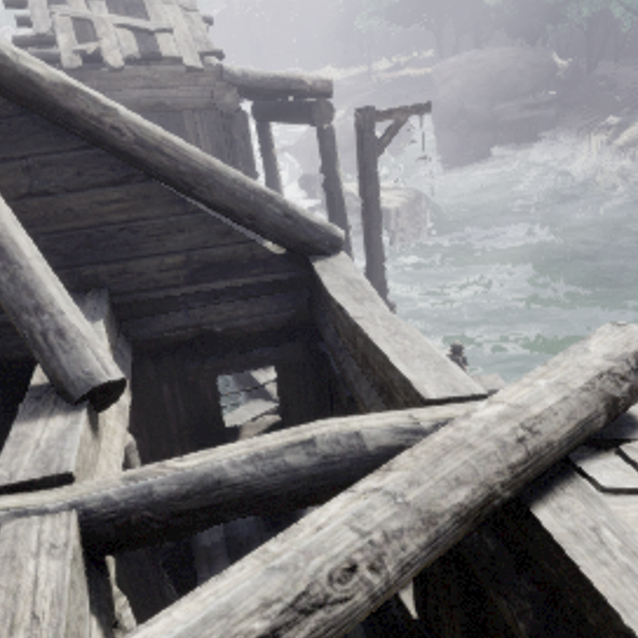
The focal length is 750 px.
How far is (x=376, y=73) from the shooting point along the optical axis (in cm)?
7353

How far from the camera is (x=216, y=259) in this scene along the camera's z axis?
8048mm

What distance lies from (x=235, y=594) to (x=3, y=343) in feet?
21.0

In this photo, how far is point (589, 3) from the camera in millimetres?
41313

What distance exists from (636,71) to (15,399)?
5138 cm

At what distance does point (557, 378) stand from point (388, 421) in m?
0.89

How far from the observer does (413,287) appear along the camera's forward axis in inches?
1014

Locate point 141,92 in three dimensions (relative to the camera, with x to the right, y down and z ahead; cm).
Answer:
(-362, -434, 1613)

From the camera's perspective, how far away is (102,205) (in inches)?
303

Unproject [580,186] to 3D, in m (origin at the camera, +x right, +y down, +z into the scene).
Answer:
(10.61, -5.01, 33.76)

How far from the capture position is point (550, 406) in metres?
3.49

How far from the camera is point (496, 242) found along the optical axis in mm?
29308

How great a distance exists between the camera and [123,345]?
24.6ft

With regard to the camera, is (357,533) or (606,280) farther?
(606,280)

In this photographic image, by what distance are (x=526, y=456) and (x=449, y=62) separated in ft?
163

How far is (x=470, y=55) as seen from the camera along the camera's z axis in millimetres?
49904

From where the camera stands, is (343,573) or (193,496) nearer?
(343,573)

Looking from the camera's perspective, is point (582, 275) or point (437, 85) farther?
point (437, 85)

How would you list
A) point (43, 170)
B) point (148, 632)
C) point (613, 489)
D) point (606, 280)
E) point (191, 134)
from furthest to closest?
point (606, 280), point (191, 134), point (43, 170), point (613, 489), point (148, 632)

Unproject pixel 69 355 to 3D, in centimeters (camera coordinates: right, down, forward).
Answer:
(-169, 26, 500)

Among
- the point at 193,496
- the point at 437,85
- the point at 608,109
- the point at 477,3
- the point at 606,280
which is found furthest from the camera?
the point at 477,3

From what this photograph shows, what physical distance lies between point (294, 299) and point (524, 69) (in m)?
43.3

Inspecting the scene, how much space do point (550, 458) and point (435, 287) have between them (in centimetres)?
2229
